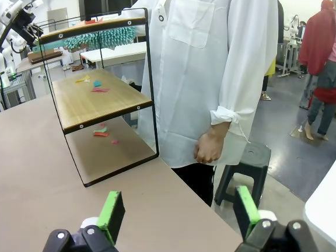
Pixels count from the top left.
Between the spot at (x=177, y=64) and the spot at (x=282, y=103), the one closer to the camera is the spot at (x=177, y=64).
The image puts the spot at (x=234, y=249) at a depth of 0.32m.
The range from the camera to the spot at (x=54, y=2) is 5.01m.
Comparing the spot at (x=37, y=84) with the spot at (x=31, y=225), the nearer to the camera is the spot at (x=31, y=225).
